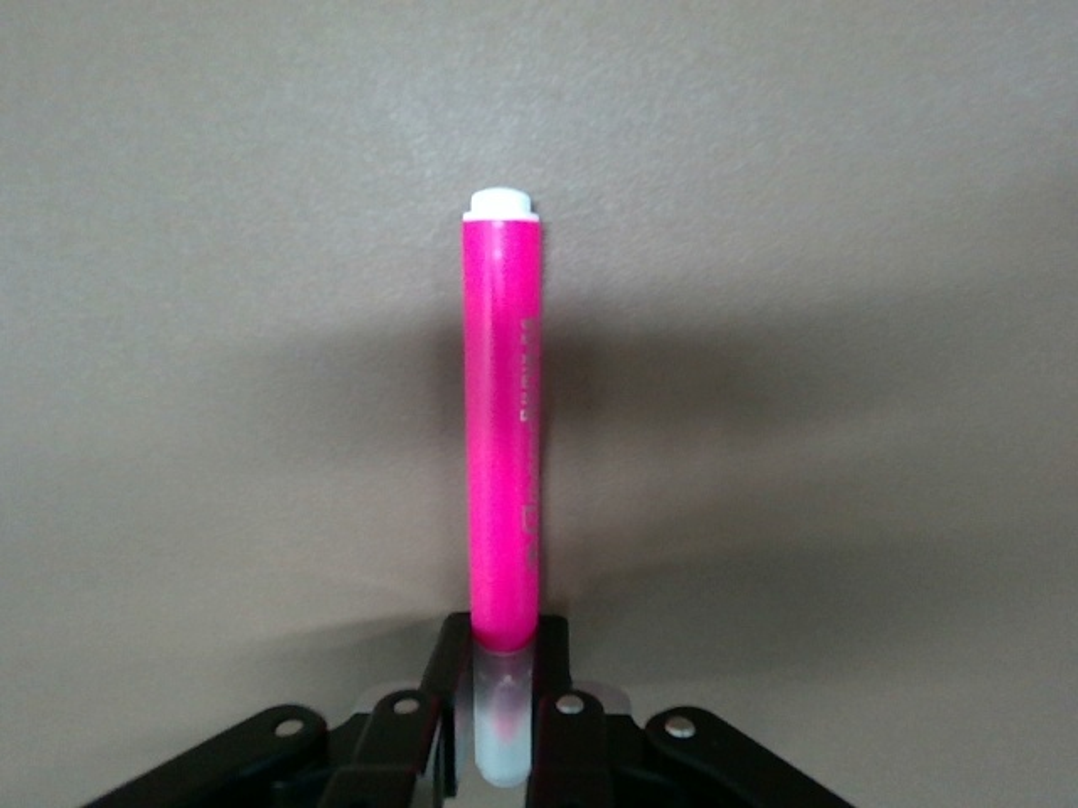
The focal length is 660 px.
At full length, the pink marker measures close to 95 millimetres.
A gripper closing on the pink marker needs an opening of about 14 millimetres.
The pink marker lies at roughly 116 millimetres from the camera.
